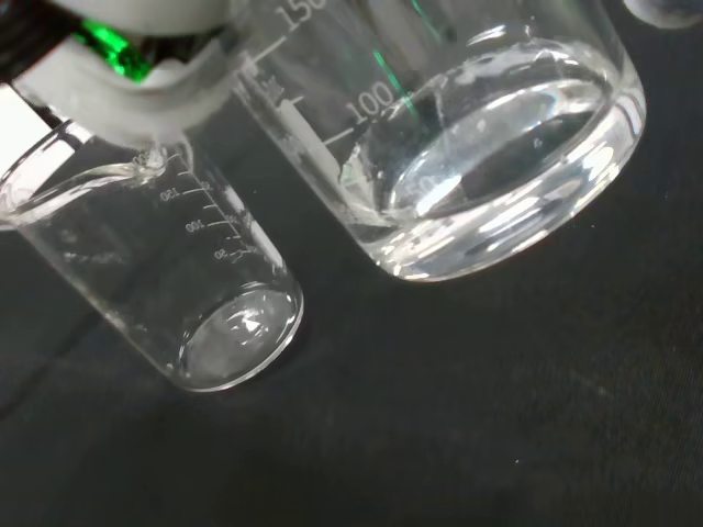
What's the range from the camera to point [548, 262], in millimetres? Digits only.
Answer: 223
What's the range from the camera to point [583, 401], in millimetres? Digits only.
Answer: 180
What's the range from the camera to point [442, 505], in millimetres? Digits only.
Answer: 176
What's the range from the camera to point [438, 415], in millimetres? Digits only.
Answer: 197
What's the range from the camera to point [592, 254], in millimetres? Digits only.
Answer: 218
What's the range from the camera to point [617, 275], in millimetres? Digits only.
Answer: 206
